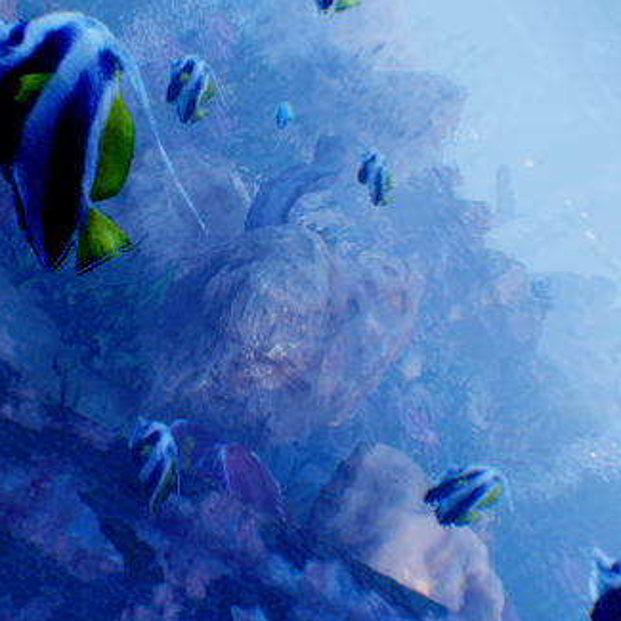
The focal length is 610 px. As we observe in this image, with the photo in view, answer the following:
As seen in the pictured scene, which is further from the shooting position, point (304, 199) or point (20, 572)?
point (304, 199)

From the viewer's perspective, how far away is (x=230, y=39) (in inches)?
512

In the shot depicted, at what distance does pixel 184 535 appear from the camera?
4.41 m

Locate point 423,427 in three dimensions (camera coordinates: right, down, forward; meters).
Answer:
(1.93, 2.01, 11.85)

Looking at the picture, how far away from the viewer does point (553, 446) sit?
51.2 feet

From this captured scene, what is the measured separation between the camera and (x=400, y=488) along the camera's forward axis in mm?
6803

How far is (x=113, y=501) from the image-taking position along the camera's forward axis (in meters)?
4.29

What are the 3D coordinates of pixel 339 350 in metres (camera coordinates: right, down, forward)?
(0.33, 0.50, 8.74)

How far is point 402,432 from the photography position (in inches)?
472

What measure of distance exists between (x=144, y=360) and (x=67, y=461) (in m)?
2.41

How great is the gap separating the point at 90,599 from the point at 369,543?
10.9 feet

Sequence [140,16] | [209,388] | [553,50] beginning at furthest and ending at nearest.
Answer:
[553,50] → [140,16] → [209,388]

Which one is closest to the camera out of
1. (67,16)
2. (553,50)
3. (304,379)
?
(67,16)

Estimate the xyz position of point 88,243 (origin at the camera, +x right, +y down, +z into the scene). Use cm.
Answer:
(-50, -15, 131)

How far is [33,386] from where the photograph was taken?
4664 mm

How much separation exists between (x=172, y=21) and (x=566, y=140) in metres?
56.1

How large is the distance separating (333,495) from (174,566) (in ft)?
8.93

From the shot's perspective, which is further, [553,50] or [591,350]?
[553,50]

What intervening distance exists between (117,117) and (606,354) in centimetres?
2972

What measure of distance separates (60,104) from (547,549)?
49.7 feet

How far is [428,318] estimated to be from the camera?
15.2 meters

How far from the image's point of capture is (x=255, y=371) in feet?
23.9
